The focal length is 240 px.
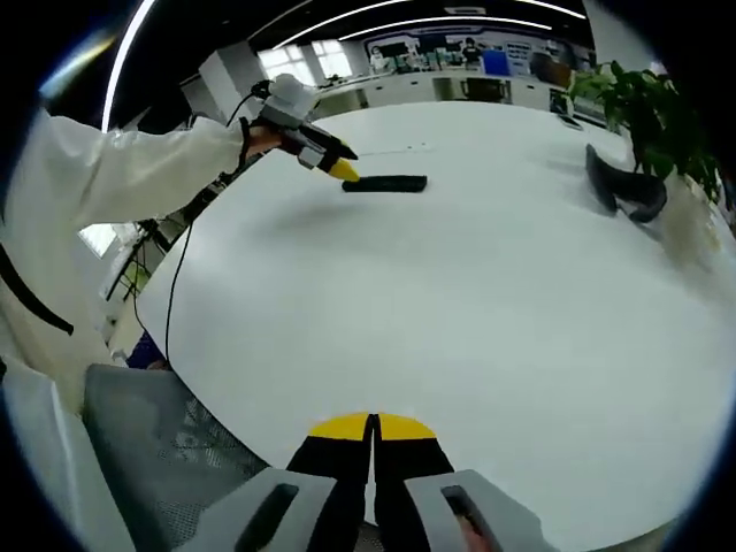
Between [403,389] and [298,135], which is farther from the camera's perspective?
[298,135]

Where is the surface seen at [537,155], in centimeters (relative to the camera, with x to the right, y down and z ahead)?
(34.3, -28.6, 34.6)

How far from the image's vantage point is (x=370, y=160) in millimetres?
469

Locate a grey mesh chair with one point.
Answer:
(161, 460)

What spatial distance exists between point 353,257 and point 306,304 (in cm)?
8.3

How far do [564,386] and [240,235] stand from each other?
0.563m

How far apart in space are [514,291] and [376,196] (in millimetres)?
261

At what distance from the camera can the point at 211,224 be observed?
0.556 meters

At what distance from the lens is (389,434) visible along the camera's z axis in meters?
0.079

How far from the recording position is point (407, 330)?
0.736 feet

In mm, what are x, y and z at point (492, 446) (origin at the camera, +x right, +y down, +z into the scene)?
(95, 117, 143)

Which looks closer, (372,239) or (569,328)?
(569,328)

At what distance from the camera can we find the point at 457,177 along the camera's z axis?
35.0 centimetres

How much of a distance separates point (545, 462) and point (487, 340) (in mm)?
125

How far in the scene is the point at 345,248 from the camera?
0.315 metres

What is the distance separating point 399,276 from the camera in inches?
10.38

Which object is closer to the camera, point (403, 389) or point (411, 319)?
point (403, 389)

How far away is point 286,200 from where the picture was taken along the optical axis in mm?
463
